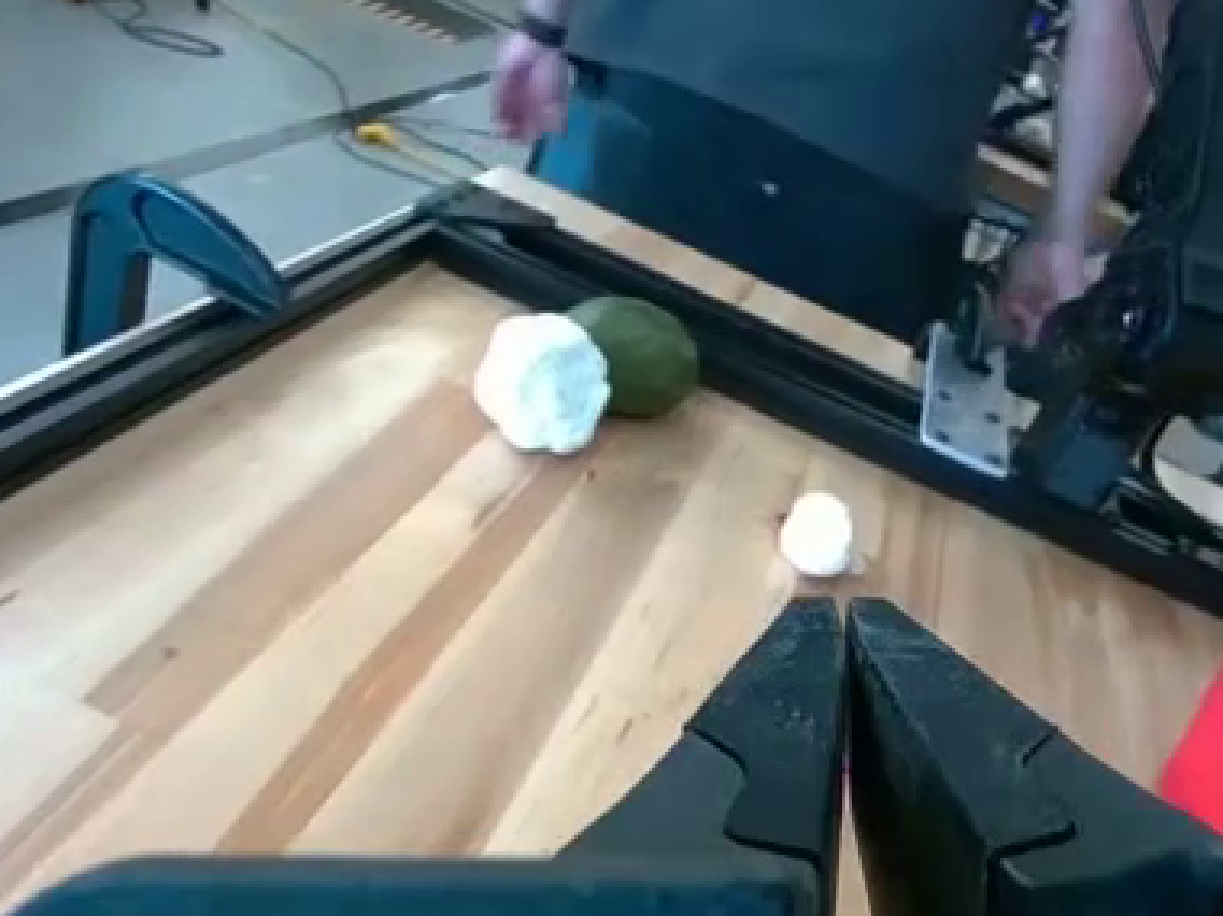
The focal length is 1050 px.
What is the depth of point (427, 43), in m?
4.081
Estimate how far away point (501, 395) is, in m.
0.433
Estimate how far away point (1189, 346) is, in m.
0.482
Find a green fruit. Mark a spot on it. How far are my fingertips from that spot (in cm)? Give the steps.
Where the fingertips would meet: pixel (852, 652), depth ~ 11.0 cm
Green fruit: pixel (637, 333), depth ~ 48.3 cm
Forward = object depth - fingertip depth = 48.3 - 11.0 = 37.3 cm
Right of the fingertips ~ -6.5 cm
Down from the fingertips ~ -8.2 cm
Total distance = sqrt(forward**2 + right**2 + down**2) = sqrt(37.3**2 + (-6.5)**2 + (-8.2)**2) = 38.7 cm
